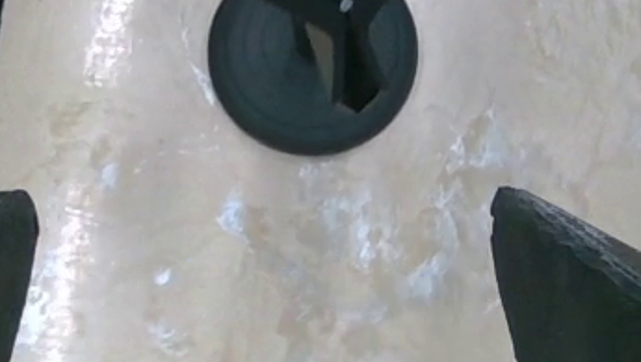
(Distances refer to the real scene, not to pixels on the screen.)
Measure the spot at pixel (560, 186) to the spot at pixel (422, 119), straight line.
76mm

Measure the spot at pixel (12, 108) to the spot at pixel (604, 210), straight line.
314mm

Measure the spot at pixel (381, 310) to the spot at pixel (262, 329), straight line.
60mm

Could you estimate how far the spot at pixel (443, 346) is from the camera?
411mm

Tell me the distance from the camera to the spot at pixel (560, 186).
419mm

